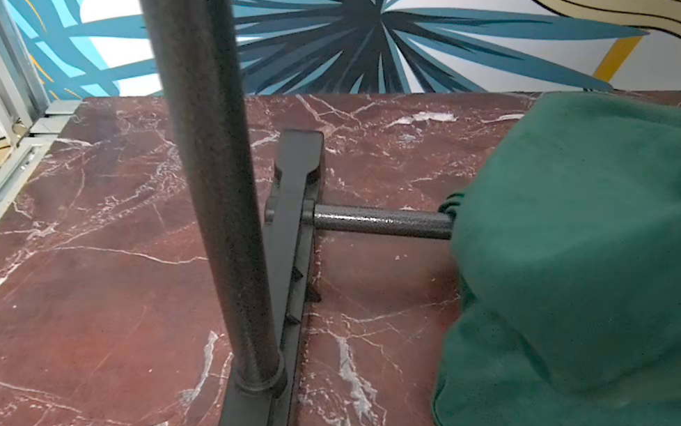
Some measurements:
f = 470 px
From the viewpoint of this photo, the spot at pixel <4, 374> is two hundred ten millimetres away.
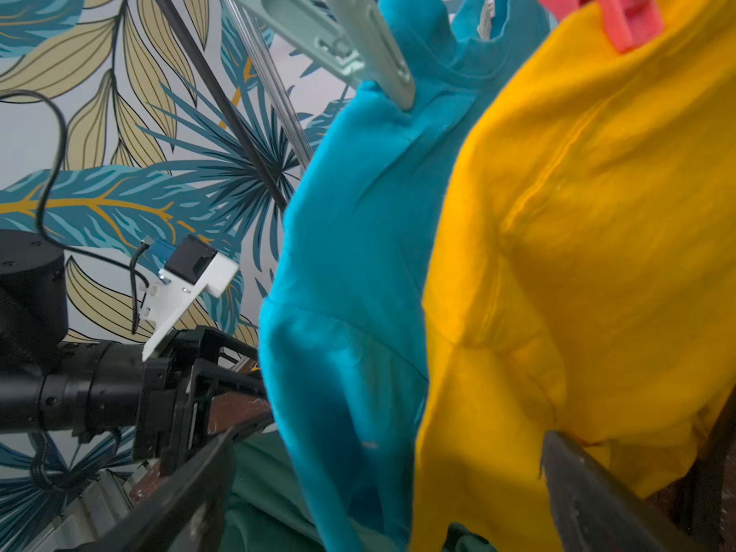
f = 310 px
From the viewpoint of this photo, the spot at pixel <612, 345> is one hundred fifty-two millimetres away.
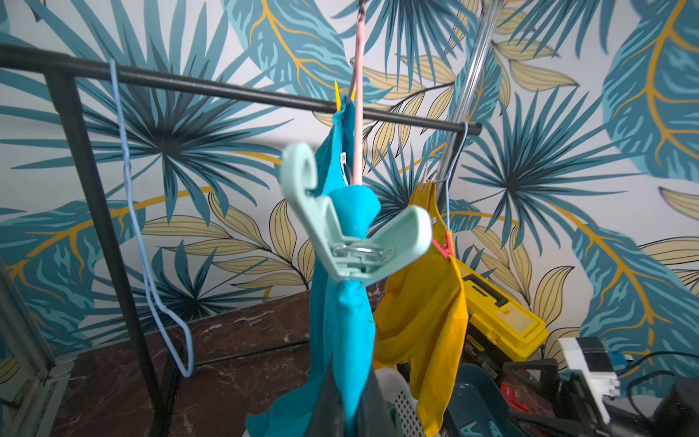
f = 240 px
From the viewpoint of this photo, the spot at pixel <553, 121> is six hundred seventy-three millimetres away.
